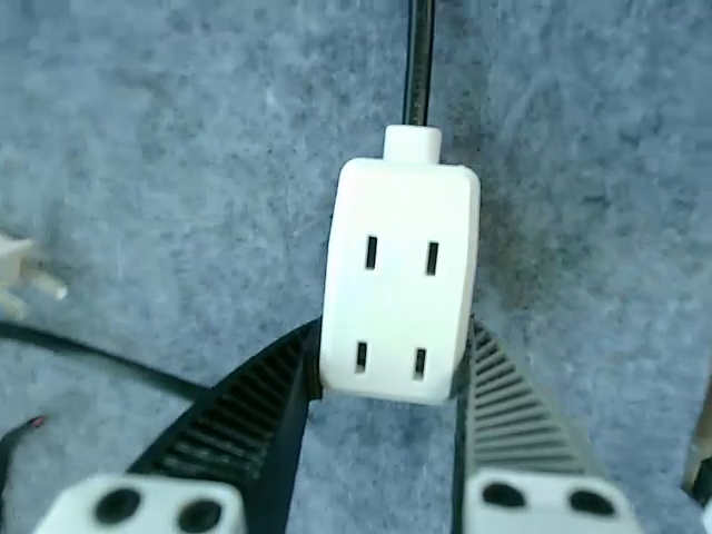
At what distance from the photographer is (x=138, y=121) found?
0.450 ft

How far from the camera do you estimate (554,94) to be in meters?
0.115

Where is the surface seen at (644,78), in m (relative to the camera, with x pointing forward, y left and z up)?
(0.110, -0.063, 0.041)

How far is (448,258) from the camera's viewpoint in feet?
0.348

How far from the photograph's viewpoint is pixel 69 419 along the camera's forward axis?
0.621ft

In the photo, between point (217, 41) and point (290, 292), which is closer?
point (217, 41)

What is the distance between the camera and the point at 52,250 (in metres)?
0.159

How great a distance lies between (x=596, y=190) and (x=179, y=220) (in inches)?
4.41

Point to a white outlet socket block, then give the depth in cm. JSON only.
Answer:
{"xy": [399, 279], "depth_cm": 10.8}

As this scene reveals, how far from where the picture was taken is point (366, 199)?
10.8cm

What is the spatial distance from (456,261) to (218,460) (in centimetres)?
6.0

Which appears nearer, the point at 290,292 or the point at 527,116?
the point at 527,116

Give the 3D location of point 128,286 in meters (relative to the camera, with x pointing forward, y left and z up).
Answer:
(0.159, 0.072, -0.006)

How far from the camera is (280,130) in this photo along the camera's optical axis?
0.427 ft

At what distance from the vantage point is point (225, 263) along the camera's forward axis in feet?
0.488

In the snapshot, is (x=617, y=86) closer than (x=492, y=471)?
No

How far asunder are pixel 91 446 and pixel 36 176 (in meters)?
0.105

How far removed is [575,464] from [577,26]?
0.291 ft
